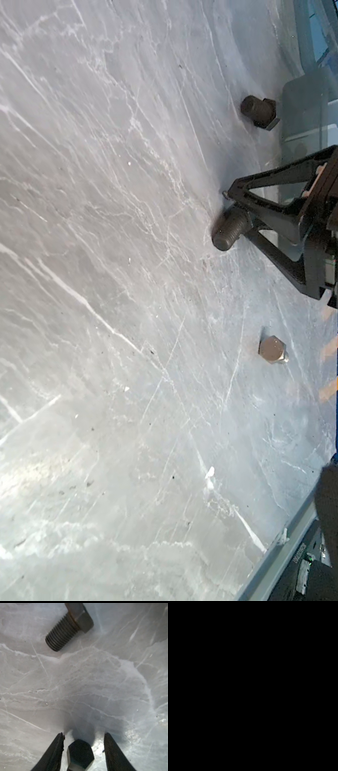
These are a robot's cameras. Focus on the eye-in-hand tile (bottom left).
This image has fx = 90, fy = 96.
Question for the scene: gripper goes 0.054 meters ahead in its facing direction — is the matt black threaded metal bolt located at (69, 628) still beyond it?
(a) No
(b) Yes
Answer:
(a)
